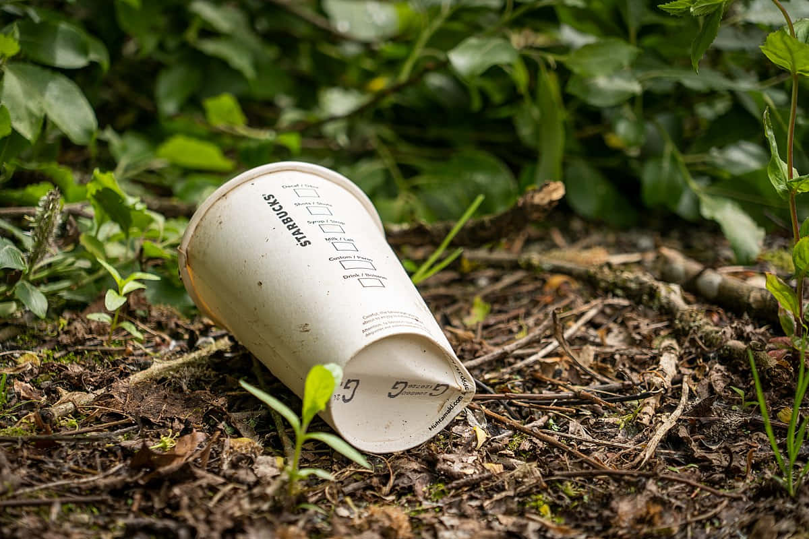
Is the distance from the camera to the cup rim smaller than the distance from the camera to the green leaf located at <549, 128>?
Yep.
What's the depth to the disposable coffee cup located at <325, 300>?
15.4 inches.
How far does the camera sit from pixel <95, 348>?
17.4 inches.
